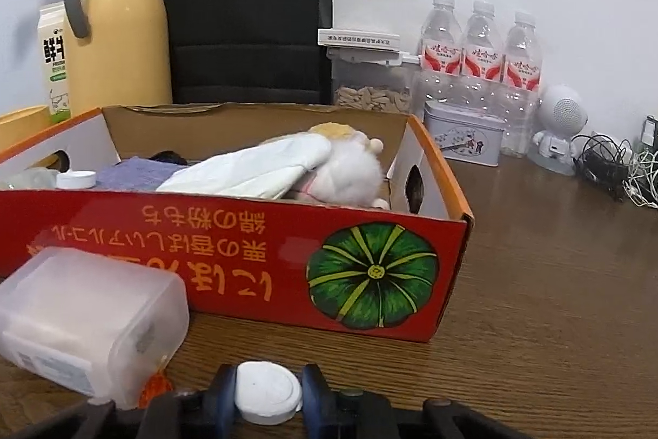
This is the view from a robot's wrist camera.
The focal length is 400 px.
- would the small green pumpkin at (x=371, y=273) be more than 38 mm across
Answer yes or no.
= yes
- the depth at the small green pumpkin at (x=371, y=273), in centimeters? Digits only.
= 17.4
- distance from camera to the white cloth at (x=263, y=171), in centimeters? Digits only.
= 21.4
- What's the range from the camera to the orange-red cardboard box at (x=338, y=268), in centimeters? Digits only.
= 17.6
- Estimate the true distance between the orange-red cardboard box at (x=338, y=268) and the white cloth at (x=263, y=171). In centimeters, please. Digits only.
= 7.4
